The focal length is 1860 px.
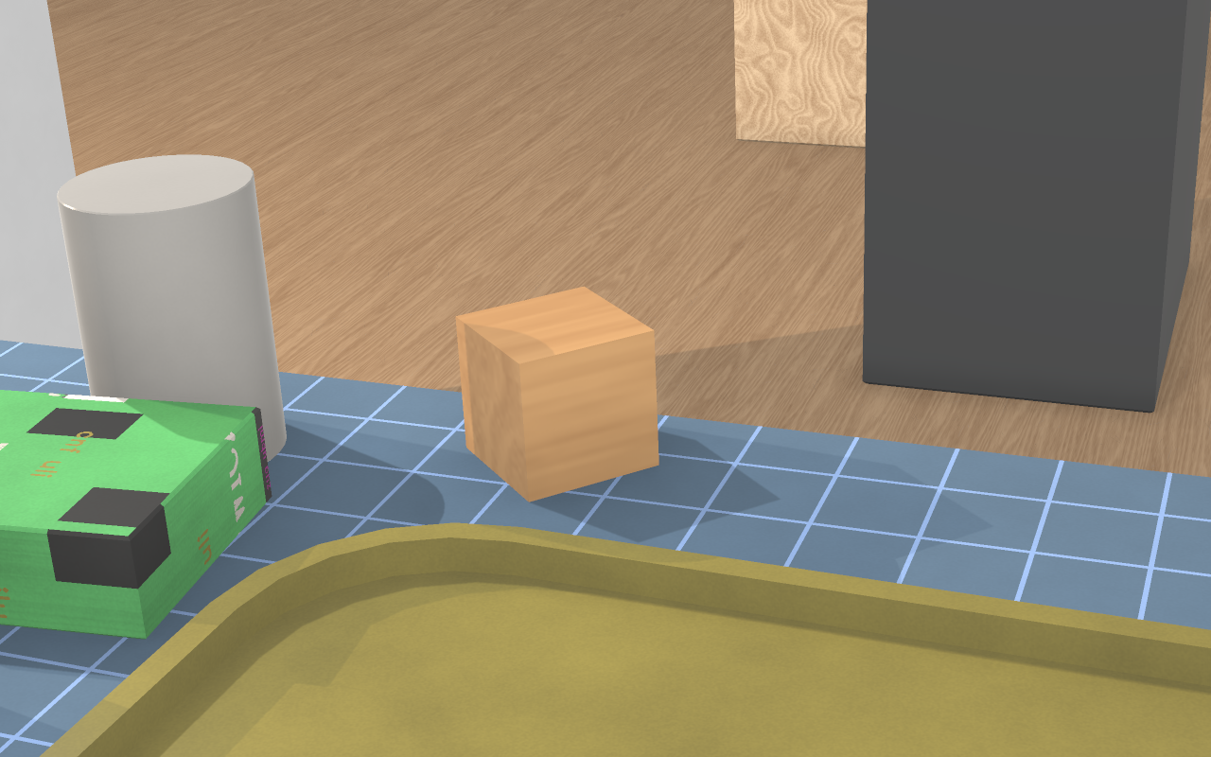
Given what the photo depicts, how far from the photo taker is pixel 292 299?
2.38 metres

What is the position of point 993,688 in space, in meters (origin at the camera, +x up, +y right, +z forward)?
(-0.065, 0.082, 0.393)

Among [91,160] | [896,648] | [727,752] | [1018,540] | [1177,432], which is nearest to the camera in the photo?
[727,752]

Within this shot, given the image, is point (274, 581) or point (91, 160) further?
point (91, 160)

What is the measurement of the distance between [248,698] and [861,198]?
2308 millimetres

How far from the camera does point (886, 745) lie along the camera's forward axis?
376 millimetres

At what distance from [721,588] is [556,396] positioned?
0.262 ft

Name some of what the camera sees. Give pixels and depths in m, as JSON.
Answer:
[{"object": "cylinder", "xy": [173, 284], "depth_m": 0.481}]

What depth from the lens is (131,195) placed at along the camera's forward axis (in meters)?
0.49

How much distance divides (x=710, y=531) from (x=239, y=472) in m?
0.12

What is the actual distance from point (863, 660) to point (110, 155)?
277.5 cm

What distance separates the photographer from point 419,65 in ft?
11.37

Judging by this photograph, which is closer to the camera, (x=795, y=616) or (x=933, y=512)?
(x=795, y=616)

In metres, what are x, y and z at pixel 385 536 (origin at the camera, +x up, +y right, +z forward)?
(-0.038, -0.053, 0.447)

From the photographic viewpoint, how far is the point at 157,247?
47.6cm

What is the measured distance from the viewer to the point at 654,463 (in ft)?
1.65

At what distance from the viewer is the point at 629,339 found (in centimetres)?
48.5

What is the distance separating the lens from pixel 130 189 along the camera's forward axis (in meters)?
0.49
